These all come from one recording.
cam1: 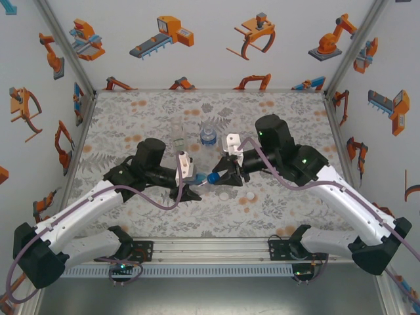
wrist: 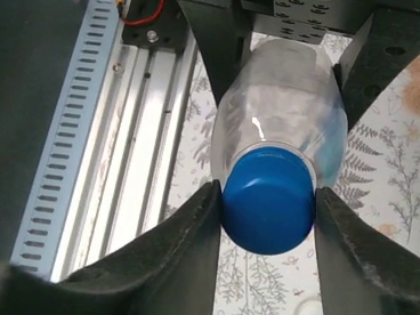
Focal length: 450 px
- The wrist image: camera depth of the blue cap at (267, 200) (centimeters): 13.7
